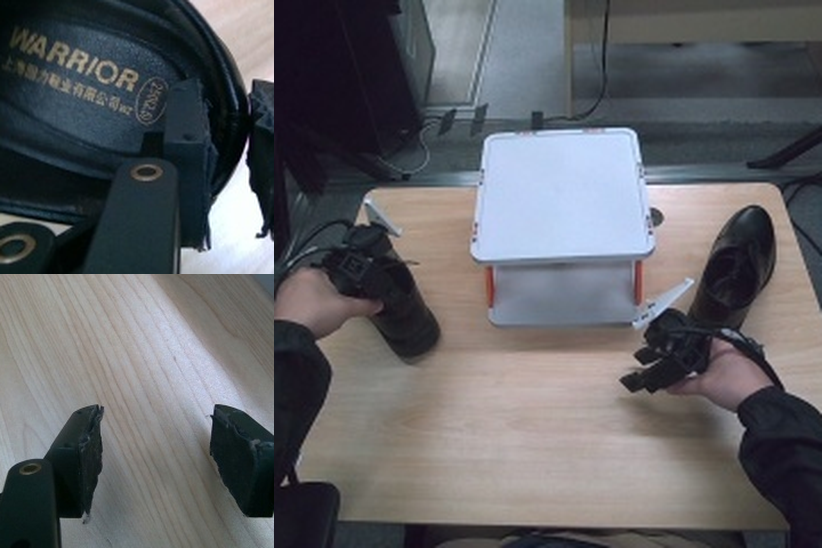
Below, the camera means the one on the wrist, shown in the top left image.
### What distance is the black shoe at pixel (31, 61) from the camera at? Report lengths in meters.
0.183

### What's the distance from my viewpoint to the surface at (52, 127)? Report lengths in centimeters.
18.7

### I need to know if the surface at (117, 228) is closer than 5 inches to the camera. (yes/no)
Yes

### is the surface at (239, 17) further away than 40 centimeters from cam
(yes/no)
No

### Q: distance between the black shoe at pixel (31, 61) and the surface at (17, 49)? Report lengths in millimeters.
8

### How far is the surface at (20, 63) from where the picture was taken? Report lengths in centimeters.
18.4

